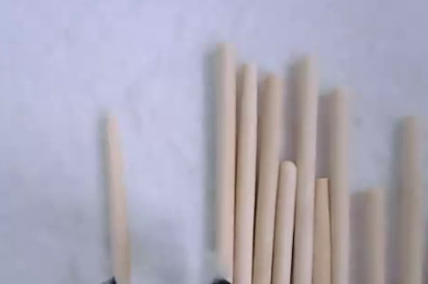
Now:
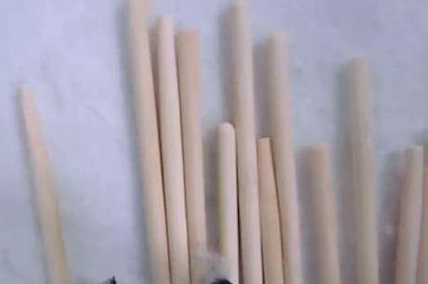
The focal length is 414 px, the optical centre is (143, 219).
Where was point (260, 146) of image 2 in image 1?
[318, 184]
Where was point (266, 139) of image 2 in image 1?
[325, 179]
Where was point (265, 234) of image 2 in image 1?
[318, 265]
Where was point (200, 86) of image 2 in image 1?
[269, 128]
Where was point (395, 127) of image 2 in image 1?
out of view
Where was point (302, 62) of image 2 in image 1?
[362, 114]
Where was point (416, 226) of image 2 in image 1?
out of view
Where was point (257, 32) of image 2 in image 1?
[324, 84]
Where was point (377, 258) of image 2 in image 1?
out of view
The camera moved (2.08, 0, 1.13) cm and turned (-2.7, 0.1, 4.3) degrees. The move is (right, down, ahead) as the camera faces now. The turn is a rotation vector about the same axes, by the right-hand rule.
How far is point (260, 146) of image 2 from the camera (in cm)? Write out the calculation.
Match in image 1: (318, 184)
Lens distortion: small
Without the rotation = (318, 184) rotated by (2.7, -0.1, -4.3) degrees = (314, 151)
Disparity in x = 314 - 260 = 54 px
Pixels from centre = 314 - 143 = 171 px
Depth = (focal length × move right - pixels from centre × move ahead) / disparity = (414 × 2.08 - 171 × 1.13) / 54 = (861.12 - 193.23) / 54 = 667.89 / 54 = 12.4 cm
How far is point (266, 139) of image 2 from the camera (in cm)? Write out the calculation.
Match in image 1: (325, 179)
Lens distortion: small
Without the rotation = (325, 179) rotated by (2.7, -0.1, -4.3) degrees = (321, 146)
Disparity in x = 321 - 266 = 55 px
Pixels from centre = 321 - 143 = 178 px
Depth = (focal length × move right - pixels from centre × move ahead) / disparity = (414 × 2.08 - 178 × 1.13) / 55 = (861.12 - 201.14) / 55 = 659.98 / 55 = 12.0 cm
